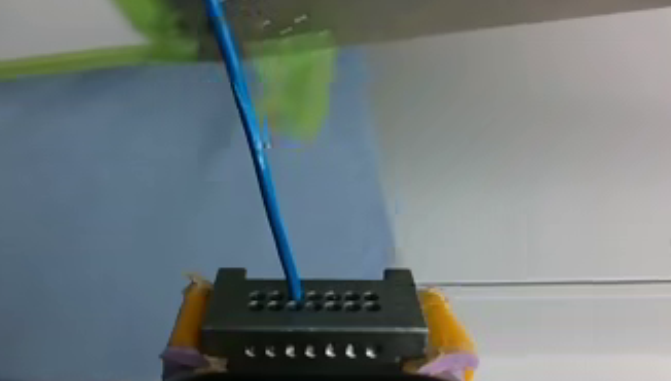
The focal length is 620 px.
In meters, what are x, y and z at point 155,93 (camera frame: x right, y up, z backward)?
(-0.200, 0.107, -0.685)

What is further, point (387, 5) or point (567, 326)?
point (567, 326)

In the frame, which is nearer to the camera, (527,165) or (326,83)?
(326,83)

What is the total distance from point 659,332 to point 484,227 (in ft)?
1.040

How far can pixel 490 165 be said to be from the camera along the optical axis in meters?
0.845

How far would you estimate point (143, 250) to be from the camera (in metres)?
0.796

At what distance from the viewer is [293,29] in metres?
0.503

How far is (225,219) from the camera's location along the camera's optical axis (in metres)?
0.777

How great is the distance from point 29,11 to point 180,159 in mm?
256

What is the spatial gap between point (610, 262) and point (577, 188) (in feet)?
0.358

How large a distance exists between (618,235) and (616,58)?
0.239 meters

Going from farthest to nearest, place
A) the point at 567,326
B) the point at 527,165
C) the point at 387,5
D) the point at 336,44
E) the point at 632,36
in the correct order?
1. the point at 567,326
2. the point at 527,165
3. the point at 632,36
4. the point at 336,44
5. the point at 387,5

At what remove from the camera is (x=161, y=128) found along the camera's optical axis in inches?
27.82

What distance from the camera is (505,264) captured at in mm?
903

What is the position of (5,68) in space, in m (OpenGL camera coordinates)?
(-0.314, 0.116, -0.584)

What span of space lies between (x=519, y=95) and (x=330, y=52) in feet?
1.168

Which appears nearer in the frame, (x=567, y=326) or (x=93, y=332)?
(x=93, y=332)

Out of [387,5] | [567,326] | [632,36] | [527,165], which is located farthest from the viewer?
[567,326]

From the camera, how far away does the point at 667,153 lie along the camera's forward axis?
849 mm

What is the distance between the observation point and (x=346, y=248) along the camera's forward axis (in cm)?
81.2

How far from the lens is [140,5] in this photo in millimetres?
491

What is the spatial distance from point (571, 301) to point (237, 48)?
2.037 ft

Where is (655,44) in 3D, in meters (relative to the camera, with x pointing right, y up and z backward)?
(0.381, 0.174, -0.768)
